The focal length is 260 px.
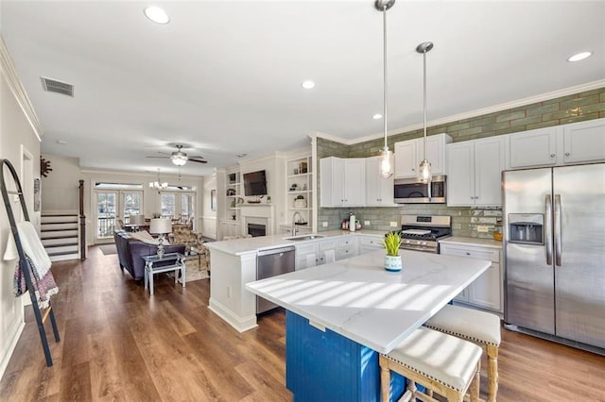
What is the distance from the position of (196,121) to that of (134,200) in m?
8.12

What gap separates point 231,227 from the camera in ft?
27.7

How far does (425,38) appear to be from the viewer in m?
2.02

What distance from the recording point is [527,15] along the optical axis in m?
1.79

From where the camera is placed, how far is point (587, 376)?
6.87 feet

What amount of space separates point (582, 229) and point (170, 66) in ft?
13.8

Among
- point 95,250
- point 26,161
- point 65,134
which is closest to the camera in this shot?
point 26,161

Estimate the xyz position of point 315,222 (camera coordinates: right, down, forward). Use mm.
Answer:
(234, 390, 4676)

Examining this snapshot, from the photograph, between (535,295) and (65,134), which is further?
(65,134)

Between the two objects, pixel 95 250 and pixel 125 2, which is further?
pixel 95 250

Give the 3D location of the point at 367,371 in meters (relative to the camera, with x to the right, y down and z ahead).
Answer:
(0.36, 0.94, 1.40)

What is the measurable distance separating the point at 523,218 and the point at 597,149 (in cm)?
102

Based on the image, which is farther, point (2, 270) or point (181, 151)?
point (181, 151)

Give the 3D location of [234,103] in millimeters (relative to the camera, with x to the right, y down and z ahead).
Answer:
(-877, -1269, 3309)

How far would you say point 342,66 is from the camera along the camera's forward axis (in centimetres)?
243

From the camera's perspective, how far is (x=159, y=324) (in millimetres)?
3033

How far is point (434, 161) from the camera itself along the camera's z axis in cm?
373

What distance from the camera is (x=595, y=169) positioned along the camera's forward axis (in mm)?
2377

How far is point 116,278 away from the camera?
487cm

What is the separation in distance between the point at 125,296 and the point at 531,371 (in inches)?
196

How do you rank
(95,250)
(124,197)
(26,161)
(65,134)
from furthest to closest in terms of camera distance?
(124,197)
(95,250)
(65,134)
(26,161)

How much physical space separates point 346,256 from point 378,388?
2965mm

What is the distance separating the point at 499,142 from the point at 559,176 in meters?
0.87
